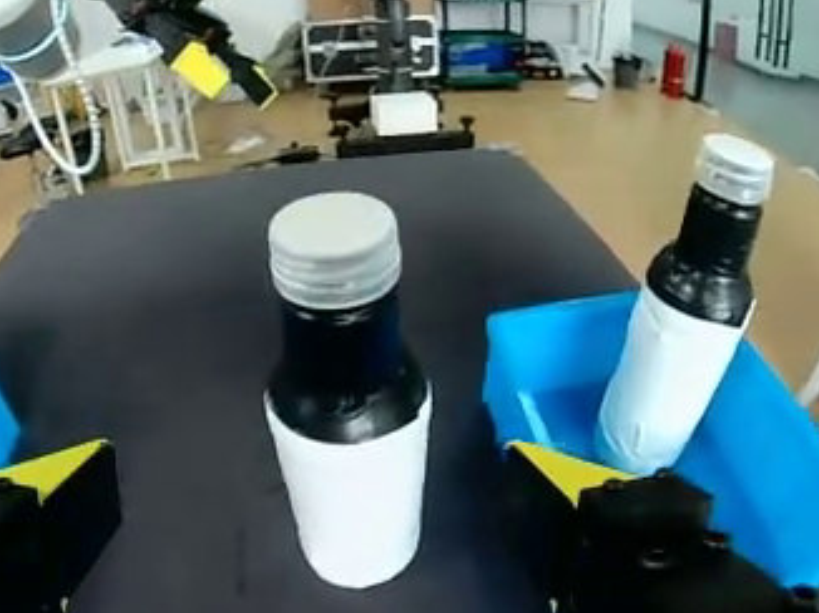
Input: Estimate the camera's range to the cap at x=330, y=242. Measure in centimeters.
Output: 15.2 centimeters.
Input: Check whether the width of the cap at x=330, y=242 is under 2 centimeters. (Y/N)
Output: N.
